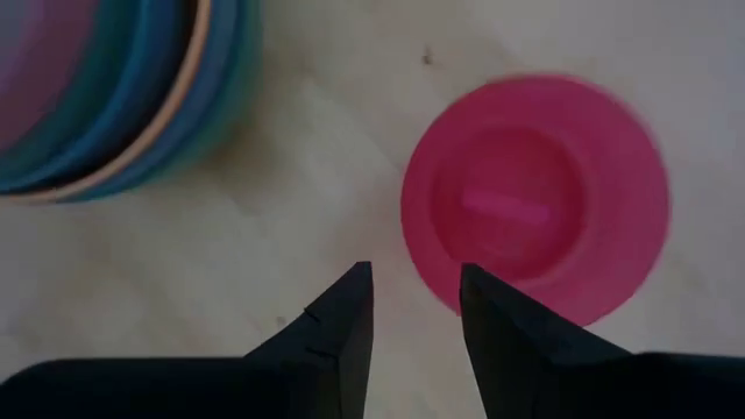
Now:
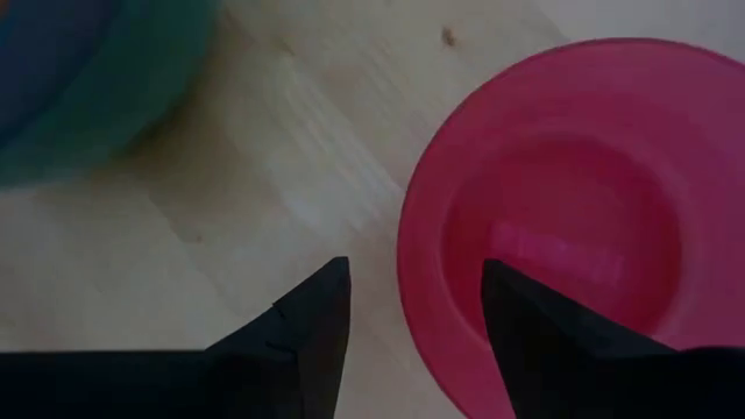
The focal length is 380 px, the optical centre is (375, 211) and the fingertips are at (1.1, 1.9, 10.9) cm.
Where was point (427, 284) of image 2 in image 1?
[421, 233]
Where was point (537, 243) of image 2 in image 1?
[494, 202]
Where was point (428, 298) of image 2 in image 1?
[423, 241]
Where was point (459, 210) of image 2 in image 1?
[439, 183]
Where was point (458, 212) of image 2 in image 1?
[438, 184]
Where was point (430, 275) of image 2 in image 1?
[422, 227]
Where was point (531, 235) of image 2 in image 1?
[488, 195]
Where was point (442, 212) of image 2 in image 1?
[428, 185]
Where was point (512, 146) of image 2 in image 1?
[474, 139]
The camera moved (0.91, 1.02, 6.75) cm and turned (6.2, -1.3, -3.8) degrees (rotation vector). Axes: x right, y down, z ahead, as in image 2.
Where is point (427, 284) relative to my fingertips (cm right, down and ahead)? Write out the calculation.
Match in image 1: (421, 233)
Lens distortion: small
Without the rotation = (421, 233) rotated by (-6.2, 1.3, 3.8) degrees = (427, 278)
Shift in y = 278 - 284 = -6 px, too small to triangulate
Estimated depth ≈ 13.2 cm
Right of the camera = (x - centre x) * depth / focal length = (427 - 375) * 13.2 / 380 = 1.8 cm
Down from the camera = (y - centre y) * depth / focal length = (284 - 211) * 13.2 / 380 = 2.5 cm
From the fingertips = (right, down, depth) - fingertips = (1.8, 2.5, 13.2) - (1.1, 1.9, 10.9) = (0.7, 0.6, 2.3) cm
Between the fingers? no
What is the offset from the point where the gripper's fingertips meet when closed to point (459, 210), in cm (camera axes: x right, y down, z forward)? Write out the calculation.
Match in image 1: (439, 183)
Lens distortion: small
Without the rotation = (439, 183) rotated by (-6.2, 1.3, 3.8) degrees = (448, 229)
Shift in y = 229 - 210 = 19 px
Pixels from centre = 229 - 211 = 18 px
Depth = (focal length * move down - pixels from centre * move ahead) / shift = (380 * 1.02 - 18 * 6.75) / 19 = (387.6 - 121.5) / 19 = 266.1 / 19 = 14.0 cm
Right of the camera = (x - centre x) * depth / focal length = (459 - 375) * 14.0 / 380 = 3.1 cm
Down from the camera = (y - centre y) * depth / focal length = (210 - 211) * 14.0 / 380 = 0.0 cm
From the fingertips = (right, down, depth) - fingertips = (3.1, 0.0, 14.0) - (1.1, 1.9, 10.9) = (2.0, -1.9, 3.1) cm
Between the fingers? no
